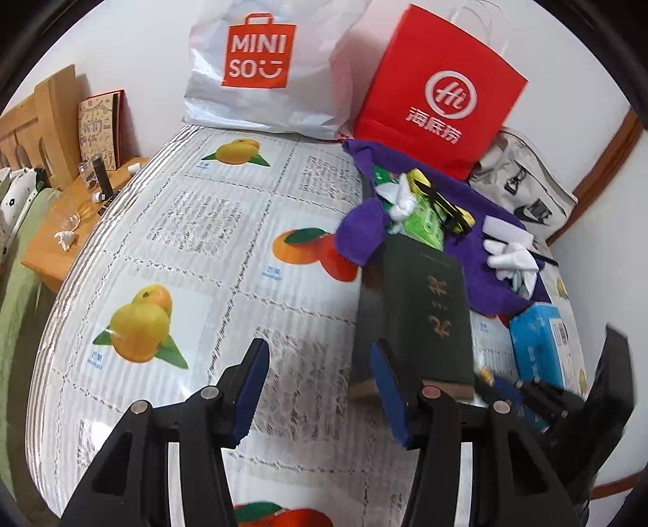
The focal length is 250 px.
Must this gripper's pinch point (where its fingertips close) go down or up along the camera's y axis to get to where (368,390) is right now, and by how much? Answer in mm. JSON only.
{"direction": "down", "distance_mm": 31}

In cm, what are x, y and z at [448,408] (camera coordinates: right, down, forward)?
(4.1, 4.1, 6.5)

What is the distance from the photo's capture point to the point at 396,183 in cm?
31.9

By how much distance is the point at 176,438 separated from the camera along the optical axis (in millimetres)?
61

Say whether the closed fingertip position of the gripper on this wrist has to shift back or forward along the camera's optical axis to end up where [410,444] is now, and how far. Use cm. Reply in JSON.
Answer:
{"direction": "back", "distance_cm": 6.9}

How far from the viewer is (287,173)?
278 millimetres

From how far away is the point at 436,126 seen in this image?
1.036 ft

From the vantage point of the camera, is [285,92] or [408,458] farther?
[285,92]

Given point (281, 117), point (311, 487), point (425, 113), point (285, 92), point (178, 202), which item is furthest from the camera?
point (425, 113)

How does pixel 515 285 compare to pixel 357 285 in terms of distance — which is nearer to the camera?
pixel 357 285

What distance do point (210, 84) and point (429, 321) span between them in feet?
1.199

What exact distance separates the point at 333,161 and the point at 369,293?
221 millimetres

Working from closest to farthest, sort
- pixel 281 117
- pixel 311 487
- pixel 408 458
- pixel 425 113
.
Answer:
pixel 311 487, pixel 408 458, pixel 281 117, pixel 425 113

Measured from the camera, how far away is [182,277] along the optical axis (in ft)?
0.593

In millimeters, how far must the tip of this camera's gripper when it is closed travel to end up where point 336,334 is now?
67

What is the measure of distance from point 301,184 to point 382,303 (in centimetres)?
18.3

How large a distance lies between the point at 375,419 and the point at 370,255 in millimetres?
137

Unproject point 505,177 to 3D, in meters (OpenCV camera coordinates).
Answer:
(0.370, -0.207, 0.362)

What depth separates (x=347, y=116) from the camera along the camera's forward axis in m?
0.337

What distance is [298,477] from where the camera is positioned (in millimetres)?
130

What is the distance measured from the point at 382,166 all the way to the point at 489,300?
0.229 meters

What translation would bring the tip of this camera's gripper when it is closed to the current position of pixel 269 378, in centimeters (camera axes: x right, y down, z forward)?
(-3.5, 3.3, 3.3)

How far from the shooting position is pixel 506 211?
361 mm

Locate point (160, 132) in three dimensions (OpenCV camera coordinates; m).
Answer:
(-0.390, -0.364, 0.433)

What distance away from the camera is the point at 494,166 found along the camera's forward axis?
0.365 meters

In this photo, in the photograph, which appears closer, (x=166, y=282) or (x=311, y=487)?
(x=311, y=487)

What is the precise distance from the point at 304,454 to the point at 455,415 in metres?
0.123
